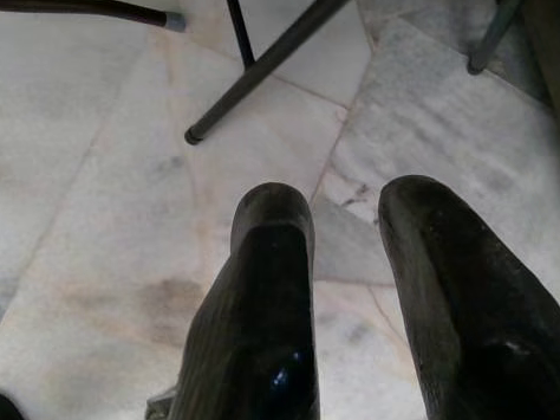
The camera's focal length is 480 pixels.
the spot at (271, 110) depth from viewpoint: 70 cm
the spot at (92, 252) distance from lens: 68 cm
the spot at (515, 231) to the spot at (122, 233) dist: 58 cm
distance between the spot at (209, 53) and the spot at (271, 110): 13 cm
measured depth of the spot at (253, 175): 69 cm
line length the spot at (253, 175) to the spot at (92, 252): 25 cm
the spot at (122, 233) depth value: 68 cm
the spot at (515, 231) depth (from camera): 70 cm
